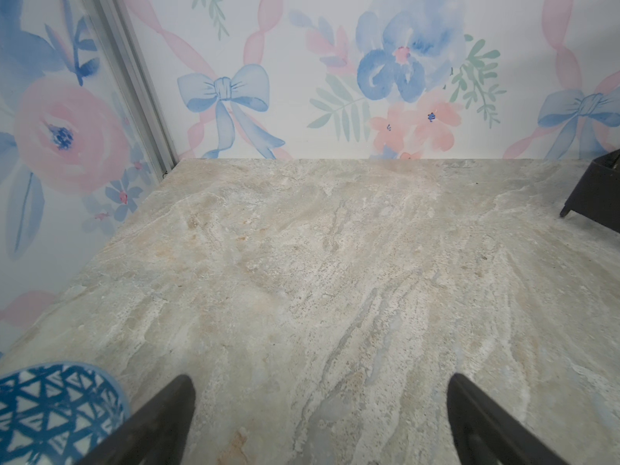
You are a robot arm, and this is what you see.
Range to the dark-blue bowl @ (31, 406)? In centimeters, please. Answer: About 14.6cm.
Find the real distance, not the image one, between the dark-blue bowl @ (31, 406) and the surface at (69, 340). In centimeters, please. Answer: About 8.1cm.
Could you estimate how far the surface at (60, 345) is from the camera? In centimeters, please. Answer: About 21.2cm.
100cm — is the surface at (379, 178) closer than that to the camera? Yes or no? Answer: Yes.
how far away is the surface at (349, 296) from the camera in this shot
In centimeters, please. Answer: About 23.5cm.
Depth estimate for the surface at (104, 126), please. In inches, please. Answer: About 14.6in.
